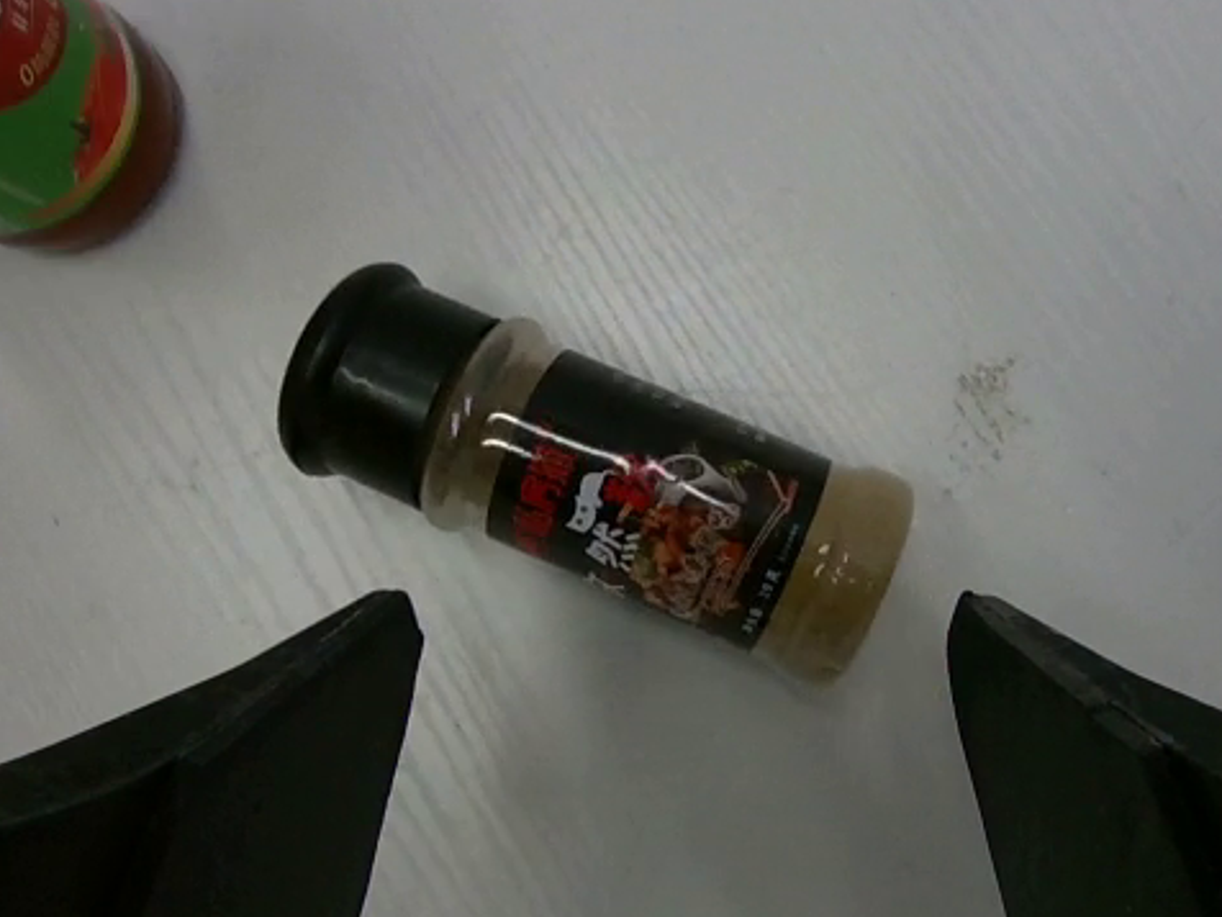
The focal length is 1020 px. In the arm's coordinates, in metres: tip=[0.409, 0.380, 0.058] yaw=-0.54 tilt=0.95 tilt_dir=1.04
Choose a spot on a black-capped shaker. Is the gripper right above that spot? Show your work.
Black-capped shaker: at (599, 502)
Spot straight below the gripper: (680, 608)
Offset right in the image: about -0.013 m
Offset up in the image: about 0.017 m
Image right, in the arm's axes = (cos(yaw), sin(yaw)) = (cos(-0.54), sin(-0.54)) = (0.858, -0.514)
Image up, in the arm's axes = (-sin(yaw), cos(yaw)) = (0.514, 0.858)
Move = offset right * image right + offset up * image up = -0.013 * (0.858, -0.514) + 0.017 * (0.514, 0.858) = (-0.002, 0.021) m
New position = tip + move = (0.409, 0.380) + (-0.002, 0.021) = (0.407, 0.401) m
Length of the move = sqrt((-0.002)^2 + 0.021^2) = 0.021 m
Lined up (within 0.02 m)? 0.021 >= 0.02, so no
